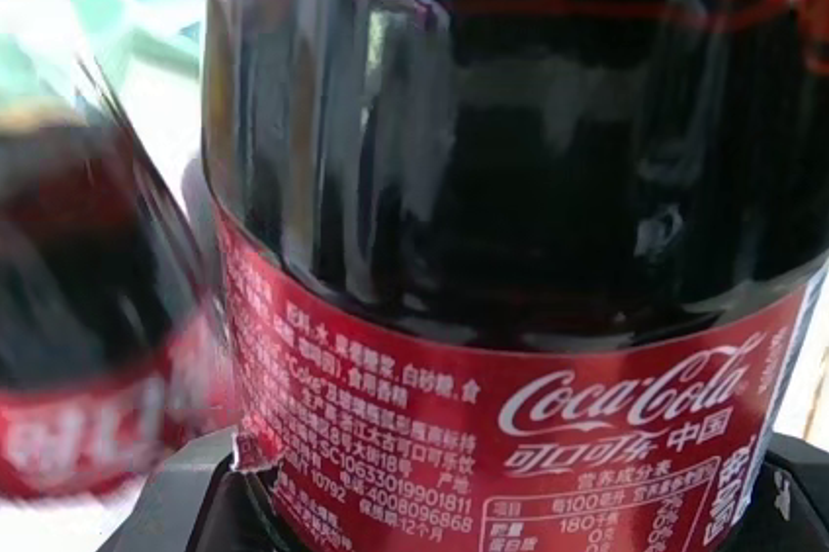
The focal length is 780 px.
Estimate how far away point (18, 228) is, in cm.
11.3
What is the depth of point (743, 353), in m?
0.057
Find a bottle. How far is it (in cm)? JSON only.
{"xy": [503, 378], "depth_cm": 5.4}
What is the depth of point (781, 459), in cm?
7.9
